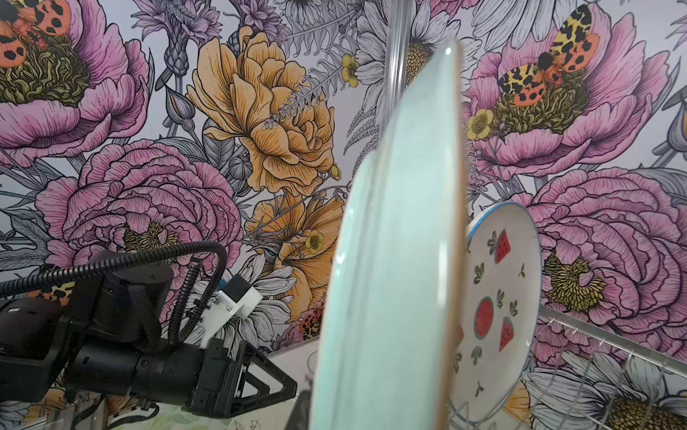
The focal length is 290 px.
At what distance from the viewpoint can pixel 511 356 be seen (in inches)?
13.30

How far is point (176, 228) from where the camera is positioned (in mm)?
604

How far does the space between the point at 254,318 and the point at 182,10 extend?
631 millimetres

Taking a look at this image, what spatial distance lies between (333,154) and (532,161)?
1.444 ft

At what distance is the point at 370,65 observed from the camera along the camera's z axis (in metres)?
0.786

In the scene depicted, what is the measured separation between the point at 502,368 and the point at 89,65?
72.7 centimetres

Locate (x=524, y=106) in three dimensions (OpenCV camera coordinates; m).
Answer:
(0.347, -0.192, 0.590)

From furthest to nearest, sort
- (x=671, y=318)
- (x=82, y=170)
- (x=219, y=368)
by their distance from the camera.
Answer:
1. (x=82, y=170)
2. (x=671, y=318)
3. (x=219, y=368)

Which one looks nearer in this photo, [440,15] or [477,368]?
[477,368]

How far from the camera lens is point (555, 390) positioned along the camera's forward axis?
562mm

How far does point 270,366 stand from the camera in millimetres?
296

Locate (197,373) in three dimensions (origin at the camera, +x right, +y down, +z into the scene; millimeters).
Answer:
(-149, 151, 285)

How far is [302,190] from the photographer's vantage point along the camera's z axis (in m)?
0.752

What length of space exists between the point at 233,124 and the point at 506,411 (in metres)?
0.833

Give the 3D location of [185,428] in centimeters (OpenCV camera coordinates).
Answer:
(-30.5, 38.4, 53.1)

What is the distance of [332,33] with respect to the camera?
709 millimetres

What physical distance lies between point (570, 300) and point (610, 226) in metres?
0.139

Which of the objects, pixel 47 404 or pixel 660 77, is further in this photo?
pixel 47 404

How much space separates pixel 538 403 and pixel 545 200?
386 mm

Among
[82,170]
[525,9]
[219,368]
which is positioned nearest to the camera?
[219,368]

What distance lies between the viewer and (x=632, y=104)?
469 millimetres

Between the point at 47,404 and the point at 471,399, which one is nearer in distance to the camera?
the point at 471,399

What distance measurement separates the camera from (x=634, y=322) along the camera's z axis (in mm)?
468
